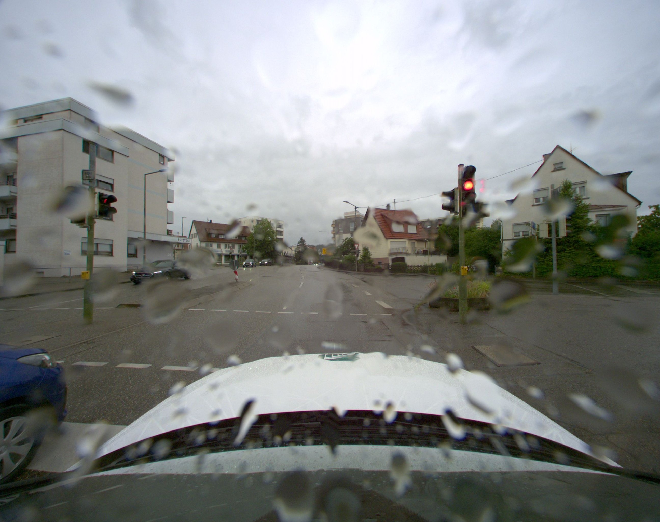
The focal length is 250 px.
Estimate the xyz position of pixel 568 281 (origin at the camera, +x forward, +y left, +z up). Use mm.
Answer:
(17142, -16211, -1473)

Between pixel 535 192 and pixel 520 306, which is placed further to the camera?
pixel 535 192

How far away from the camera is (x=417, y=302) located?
8493 millimetres

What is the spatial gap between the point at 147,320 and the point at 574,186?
2926 cm

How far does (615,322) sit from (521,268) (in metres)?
17.9

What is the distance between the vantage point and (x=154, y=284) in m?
15.1

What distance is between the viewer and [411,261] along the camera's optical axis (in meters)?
30.2

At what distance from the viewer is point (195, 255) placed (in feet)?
234

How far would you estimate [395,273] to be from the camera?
26.4 m

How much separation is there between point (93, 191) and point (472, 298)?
9.75m

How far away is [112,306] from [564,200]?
27906mm

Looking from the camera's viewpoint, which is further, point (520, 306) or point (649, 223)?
point (649, 223)

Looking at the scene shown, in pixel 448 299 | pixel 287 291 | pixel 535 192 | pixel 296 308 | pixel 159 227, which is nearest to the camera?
pixel 448 299

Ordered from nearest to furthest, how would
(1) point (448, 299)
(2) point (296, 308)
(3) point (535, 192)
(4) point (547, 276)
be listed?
(1) point (448, 299), (2) point (296, 308), (4) point (547, 276), (3) point (535, 192)

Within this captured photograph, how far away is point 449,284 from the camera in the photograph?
7.55 m

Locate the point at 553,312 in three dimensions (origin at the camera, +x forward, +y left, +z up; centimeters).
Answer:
(599, -531, -128)

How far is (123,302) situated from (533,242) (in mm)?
25790

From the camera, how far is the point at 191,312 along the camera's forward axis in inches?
283

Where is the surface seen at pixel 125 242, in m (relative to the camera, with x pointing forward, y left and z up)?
(24.69, 20.94, 1.66)

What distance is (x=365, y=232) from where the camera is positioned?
37.3m

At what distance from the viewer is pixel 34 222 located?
67.5 feet

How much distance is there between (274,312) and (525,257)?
2202 centimetres

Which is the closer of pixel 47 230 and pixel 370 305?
pixel 370 305
